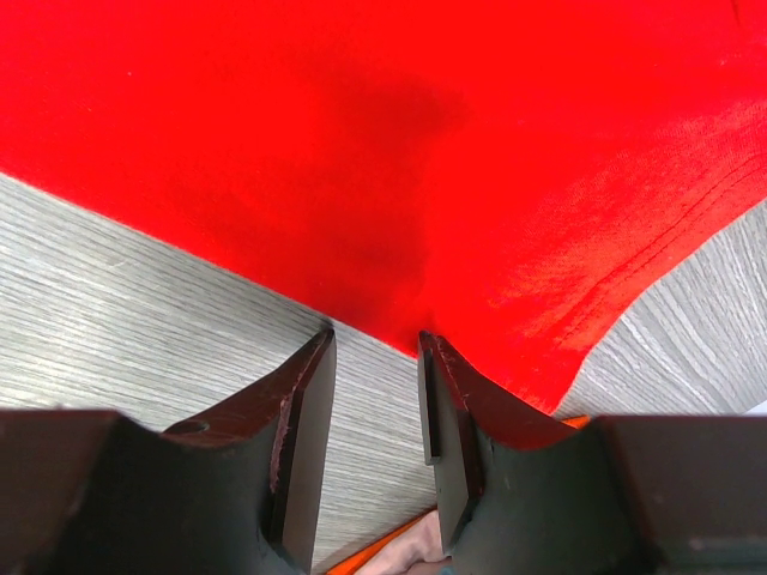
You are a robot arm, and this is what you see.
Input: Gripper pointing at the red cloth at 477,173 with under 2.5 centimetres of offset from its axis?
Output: No.
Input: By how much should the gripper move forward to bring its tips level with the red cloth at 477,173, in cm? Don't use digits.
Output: Two centimetres.
